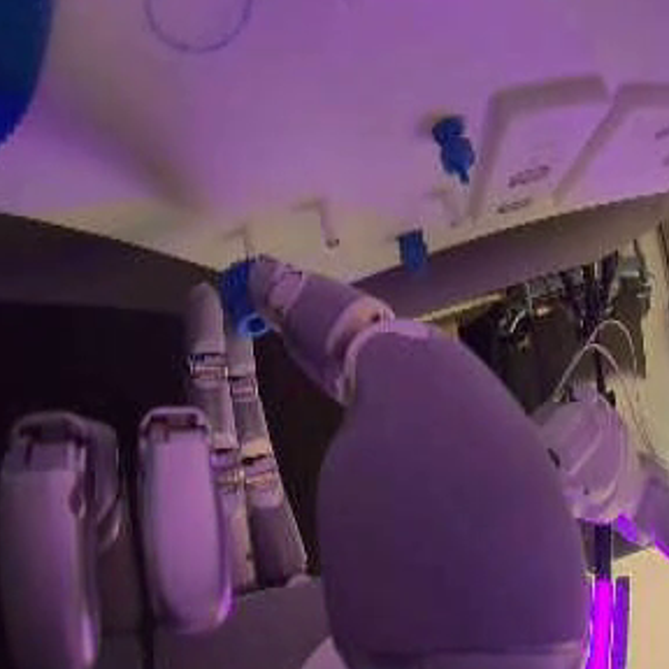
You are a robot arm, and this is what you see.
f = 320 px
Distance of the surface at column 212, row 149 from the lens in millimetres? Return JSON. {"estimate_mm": 99}
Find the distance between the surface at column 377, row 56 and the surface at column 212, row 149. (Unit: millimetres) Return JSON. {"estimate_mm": 59}
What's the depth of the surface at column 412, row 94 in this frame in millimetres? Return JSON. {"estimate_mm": 100}
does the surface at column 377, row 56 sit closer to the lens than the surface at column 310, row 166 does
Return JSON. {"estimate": true}
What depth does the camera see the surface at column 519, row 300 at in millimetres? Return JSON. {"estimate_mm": 1215}
